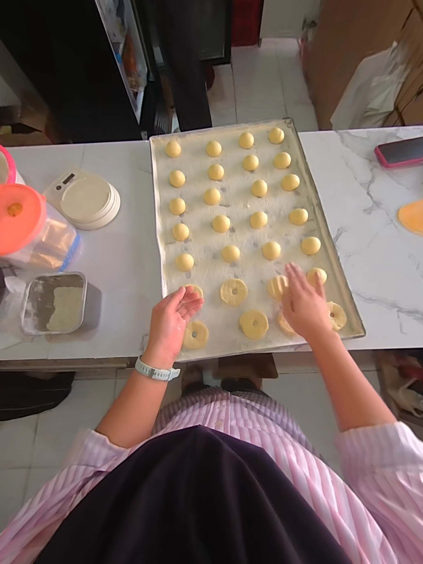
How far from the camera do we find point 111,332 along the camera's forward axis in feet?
1.608

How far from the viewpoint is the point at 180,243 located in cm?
54.1

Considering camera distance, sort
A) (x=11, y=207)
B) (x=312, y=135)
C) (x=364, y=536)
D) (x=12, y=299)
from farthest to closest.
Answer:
(x=312, y=135), (x=12, y=299), (x=11, y=207), (x=364, y=536)

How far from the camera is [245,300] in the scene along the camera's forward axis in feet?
1.624

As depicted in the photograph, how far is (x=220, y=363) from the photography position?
2.944 feet

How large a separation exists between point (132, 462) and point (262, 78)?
8.825ft

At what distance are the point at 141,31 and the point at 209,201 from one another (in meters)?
1.417

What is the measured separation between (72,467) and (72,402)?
1.202 metres

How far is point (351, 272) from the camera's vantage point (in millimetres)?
511

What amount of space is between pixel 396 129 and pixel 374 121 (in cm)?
59.5

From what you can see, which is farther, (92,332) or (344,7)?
(344,7)

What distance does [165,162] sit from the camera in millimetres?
620

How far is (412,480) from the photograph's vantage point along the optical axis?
23.6 centimetres

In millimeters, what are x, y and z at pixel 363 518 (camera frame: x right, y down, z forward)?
(121, 188, 175)

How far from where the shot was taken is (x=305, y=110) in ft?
5.877

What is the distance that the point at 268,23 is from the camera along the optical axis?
1.738 meters

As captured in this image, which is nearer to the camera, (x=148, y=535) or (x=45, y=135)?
(x=148, y=535)

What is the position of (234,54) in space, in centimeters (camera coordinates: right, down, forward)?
(18.9, -188.9, 182.9)

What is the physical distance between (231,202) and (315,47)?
2.003 metres

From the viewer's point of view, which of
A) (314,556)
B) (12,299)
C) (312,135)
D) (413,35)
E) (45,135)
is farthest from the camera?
(45,135)

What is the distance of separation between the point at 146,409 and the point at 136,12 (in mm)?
1835

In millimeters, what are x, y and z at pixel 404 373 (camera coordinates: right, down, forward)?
(931, 440, 1063)

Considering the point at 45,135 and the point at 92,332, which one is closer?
the point at 92,332
